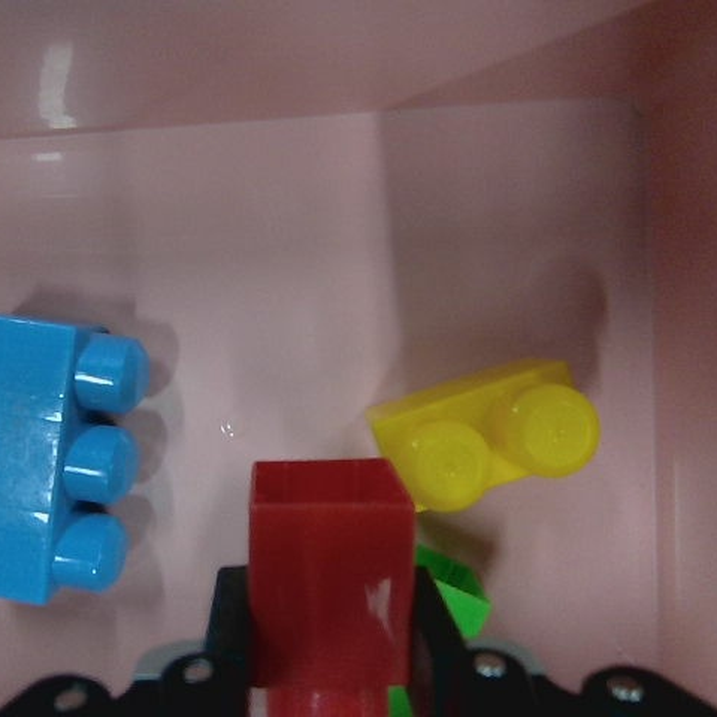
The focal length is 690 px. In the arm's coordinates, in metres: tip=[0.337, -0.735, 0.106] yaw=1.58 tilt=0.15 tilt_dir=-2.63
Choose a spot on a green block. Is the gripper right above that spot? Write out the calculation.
Green block: at (463, 593)
Where the gripper would land: (323, 608)
Error right in the image ~ 0.046 m
Error up in the image ~ -0.018 m (measured parallel to the ground, though from here the point appears above the landing spot)
Image right, in the arm's axes = (cos(yaw), sin(yaw)) = (cos(1.58), sin(1.58)) = (-0.009, 1.000)
Image up, in the arm's axes = (-sin(yaw), cos(yaw)) = (-1.000, -0.009)
Move = error right * image right + error up * image up = 0.046 * (-0.009, 1.000) + (-0.018) * (-1.000, -0.009) = (0.018, 0.046) m
New position = tip + move = (0.337, -0.735) + (0.018, 0.046) = (0.355, -0.689) m
Distance to move = sqrt(0.018**2 + 0.046**2) = 0.049 m
Lined up (within 0.02 m)? 0.049 >= 0.02, so no
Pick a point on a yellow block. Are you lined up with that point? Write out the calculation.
Yellow block: at (463, 436)
Where the gripper would land: (323, 608)
Error right in the image ~ 0.041 m
Error up in the image ~ 0.036 m
Image right, in the arm's axes = (cos(yaw), sin(yaw)) = (cos(1.58), sin(1.58)) = (-0.009, 1.000)
Image up, in the arm's axes = (-sin(yaw), cos(yaw)) = (-1.000, -0.009)
Move = error right * image right + error up * image up = 0.041 * (-0.009, 1.000) + 0.036 * (-1.000, -0.009) = (-0.036, 0.041) m
New position = tip + move = (0.337, -0.735) + (-0.036, 0.041) = (0.301, -0.694) m
Distance to move = sqrt((-0.036)**2 + 0.041**2) = 0.055 m
Lined up (within 0.02 m)? 0.055 >= 0.02, so no
